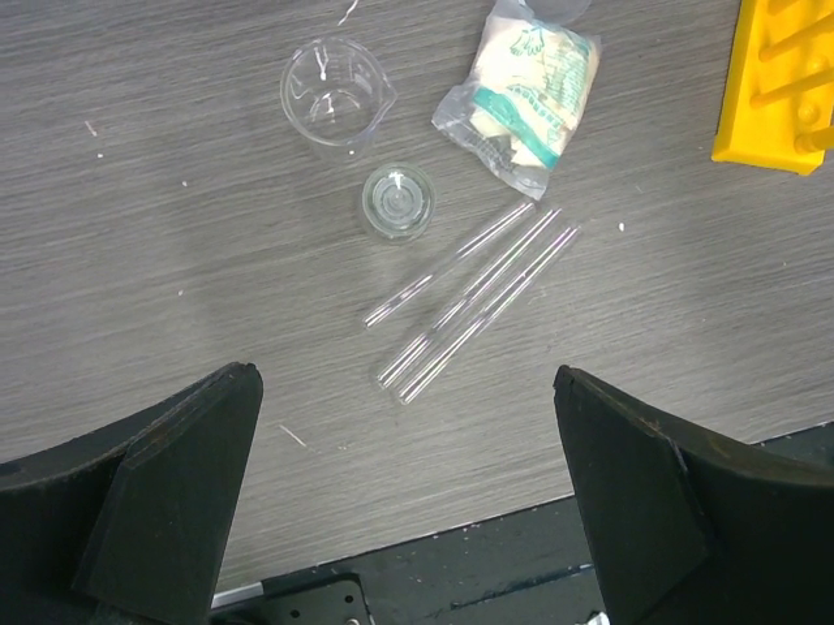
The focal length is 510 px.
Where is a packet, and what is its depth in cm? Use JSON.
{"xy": [516, 110], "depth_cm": 32.8}
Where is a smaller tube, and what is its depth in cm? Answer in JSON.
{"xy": [508, 218], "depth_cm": 36.2}
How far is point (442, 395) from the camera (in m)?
0.371
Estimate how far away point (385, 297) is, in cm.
36.0
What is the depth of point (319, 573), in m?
0.376
